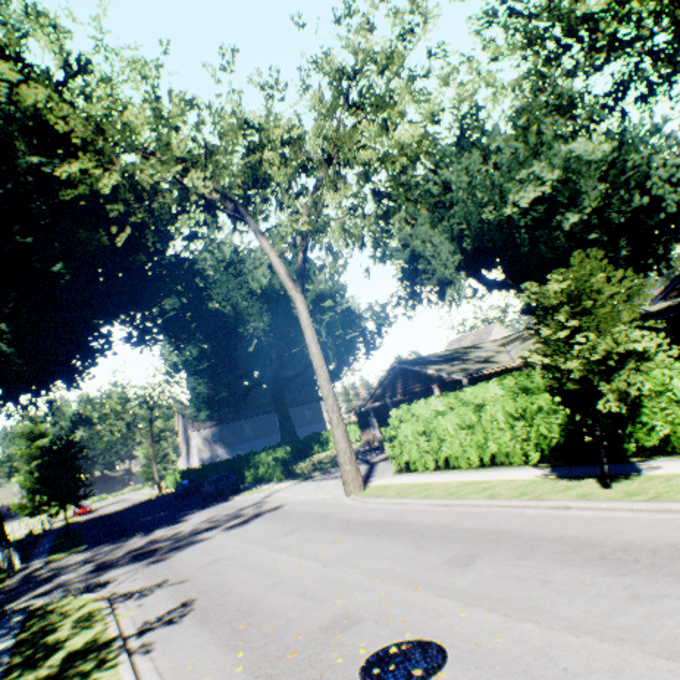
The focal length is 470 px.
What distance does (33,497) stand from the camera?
57468 mm

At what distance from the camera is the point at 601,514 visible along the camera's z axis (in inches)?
376

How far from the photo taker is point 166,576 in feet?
45.5

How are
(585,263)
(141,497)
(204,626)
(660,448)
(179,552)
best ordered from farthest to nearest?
1. (141,497)
2. (179,552)
3. (660,448)
4. (585,263)
5. (204,626)

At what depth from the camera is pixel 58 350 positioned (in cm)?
2549

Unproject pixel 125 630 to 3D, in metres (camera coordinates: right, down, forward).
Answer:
(-4.68, 6.32, 9.92)

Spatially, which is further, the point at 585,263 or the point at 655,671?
the point at 585,263

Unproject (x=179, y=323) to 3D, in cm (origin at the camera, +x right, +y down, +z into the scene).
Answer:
(-1446, -147, 4140)

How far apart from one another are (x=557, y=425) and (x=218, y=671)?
11.8 meters

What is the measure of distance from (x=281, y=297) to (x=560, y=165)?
29.8m

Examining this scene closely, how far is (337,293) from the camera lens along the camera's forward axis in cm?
5583

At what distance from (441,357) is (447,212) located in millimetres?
13854

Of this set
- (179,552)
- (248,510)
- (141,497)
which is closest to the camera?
(179,552)

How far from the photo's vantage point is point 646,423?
13.6 metres

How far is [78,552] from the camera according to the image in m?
23.9

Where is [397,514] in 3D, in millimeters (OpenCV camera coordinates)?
(1662, 5184, 14041)

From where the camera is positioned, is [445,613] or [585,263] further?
[585,263]

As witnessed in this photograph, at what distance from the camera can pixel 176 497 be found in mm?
43258

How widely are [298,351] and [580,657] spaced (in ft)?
182

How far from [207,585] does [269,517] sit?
7721 mm

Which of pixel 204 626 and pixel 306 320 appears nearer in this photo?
pixel 204 626

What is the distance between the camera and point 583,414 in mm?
10874

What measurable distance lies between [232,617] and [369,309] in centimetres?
5067
